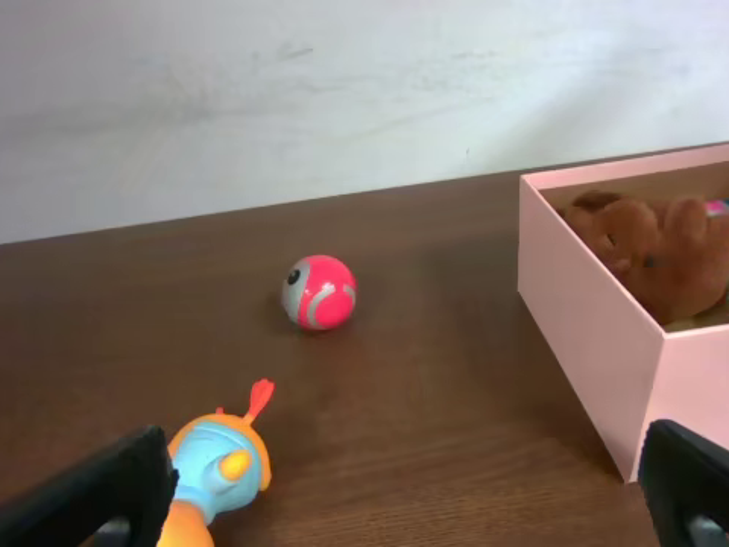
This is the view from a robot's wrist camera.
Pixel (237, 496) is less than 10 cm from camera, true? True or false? false
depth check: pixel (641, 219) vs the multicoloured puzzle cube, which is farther I can't spot any multicoloured puzzle cube.
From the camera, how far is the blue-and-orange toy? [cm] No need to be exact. 25 cm
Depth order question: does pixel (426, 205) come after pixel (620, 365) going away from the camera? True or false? true
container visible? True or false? true
